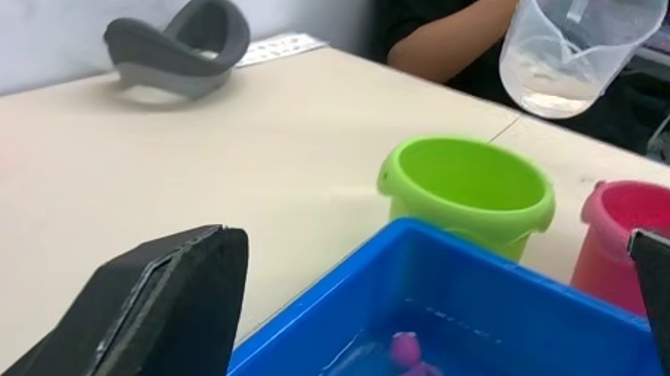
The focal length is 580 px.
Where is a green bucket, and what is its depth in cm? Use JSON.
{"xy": [505, 192], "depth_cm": 43.3}
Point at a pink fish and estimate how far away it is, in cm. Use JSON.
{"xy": [403, 350], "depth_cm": 32.3}
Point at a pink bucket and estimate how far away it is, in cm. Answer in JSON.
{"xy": [629, 199], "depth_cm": 38.7}
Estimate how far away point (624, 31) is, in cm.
39.4
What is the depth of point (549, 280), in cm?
31.7
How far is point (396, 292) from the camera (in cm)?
35.5
